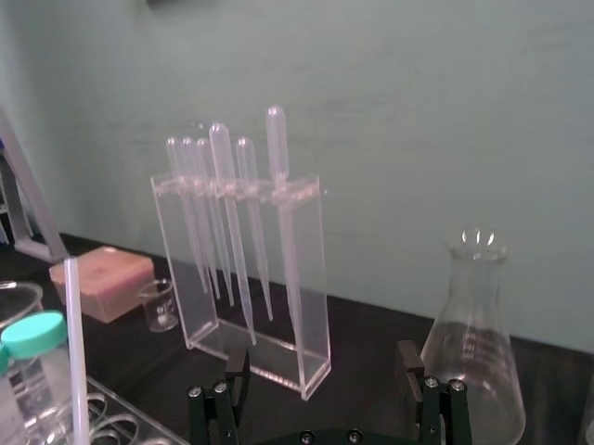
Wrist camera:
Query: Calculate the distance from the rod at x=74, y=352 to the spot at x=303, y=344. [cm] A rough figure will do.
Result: Around 16 cm
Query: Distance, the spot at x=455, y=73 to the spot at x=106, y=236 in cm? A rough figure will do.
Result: Around 122 cm
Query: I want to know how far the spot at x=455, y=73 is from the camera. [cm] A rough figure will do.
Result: Around 55 cm
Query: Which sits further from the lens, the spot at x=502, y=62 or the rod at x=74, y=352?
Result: The spot at x=502, y=62
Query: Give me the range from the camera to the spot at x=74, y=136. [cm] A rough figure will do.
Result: Around 117 cm
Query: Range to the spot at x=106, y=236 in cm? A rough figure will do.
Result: Around 129 cm
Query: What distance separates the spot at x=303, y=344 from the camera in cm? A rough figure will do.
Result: Around 30 cm
